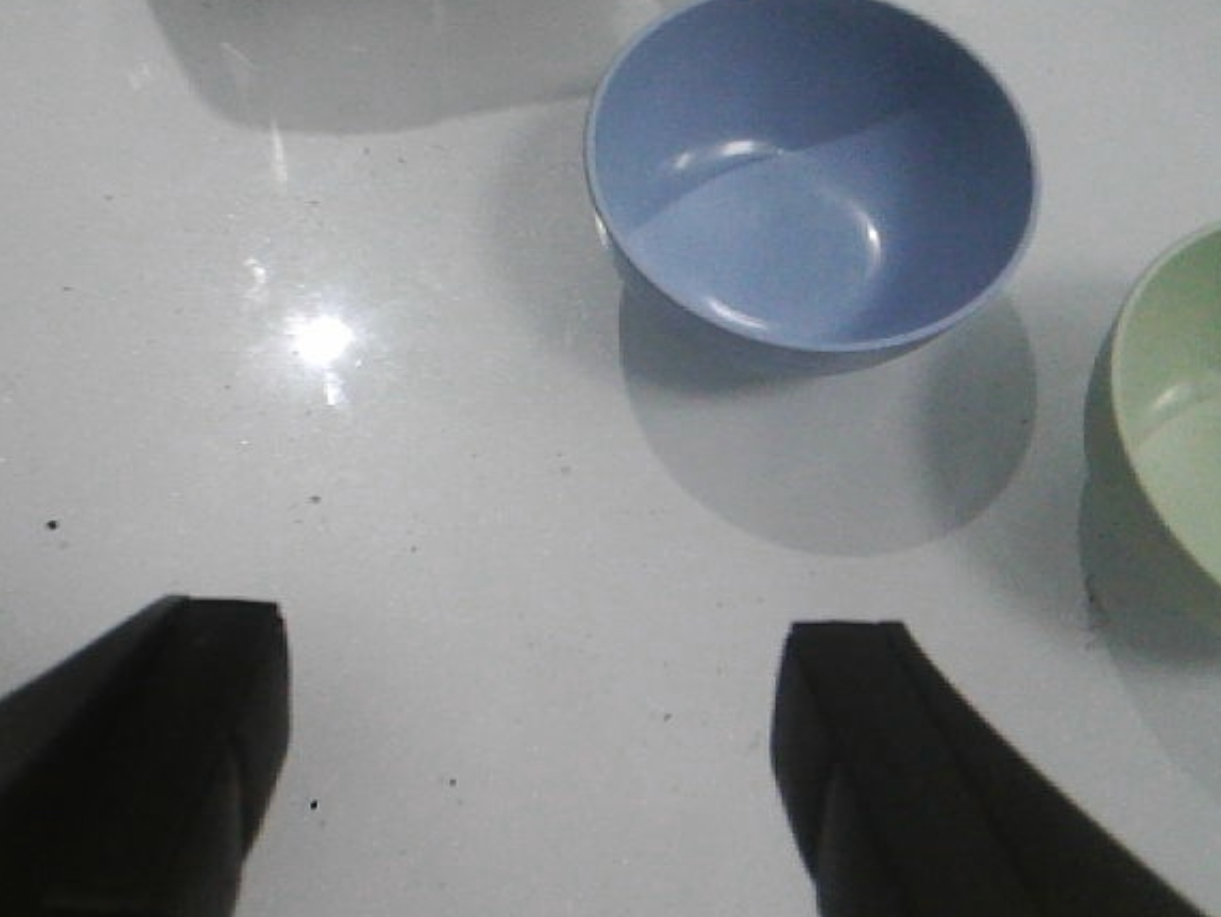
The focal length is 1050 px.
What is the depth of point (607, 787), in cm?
29.2
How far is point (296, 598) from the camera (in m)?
0.311
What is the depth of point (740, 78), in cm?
35.7
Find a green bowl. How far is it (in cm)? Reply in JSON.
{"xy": [1159, 382], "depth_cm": 32.3}
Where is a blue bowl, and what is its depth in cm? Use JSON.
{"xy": [812, 168], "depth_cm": 36.8}
